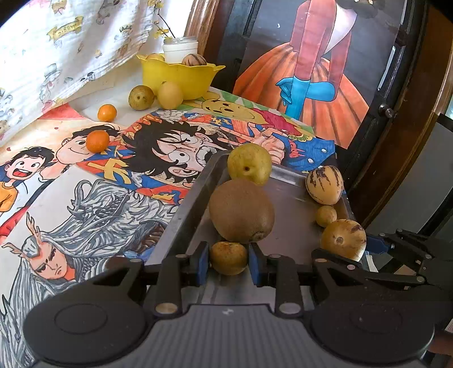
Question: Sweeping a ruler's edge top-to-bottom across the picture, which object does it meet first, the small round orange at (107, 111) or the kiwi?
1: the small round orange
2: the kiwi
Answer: 1: the small round orange

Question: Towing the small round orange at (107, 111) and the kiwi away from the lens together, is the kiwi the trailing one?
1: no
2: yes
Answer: 2: yes

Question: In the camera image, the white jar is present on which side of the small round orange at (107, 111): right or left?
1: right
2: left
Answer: 1: right

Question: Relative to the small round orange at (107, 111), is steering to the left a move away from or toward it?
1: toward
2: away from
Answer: 1: toward

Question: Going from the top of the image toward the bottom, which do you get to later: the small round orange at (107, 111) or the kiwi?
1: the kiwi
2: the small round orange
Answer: 1: the kiwi

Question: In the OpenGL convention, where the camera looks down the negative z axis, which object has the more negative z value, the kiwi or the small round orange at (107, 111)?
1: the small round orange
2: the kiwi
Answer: 1: the small round orange

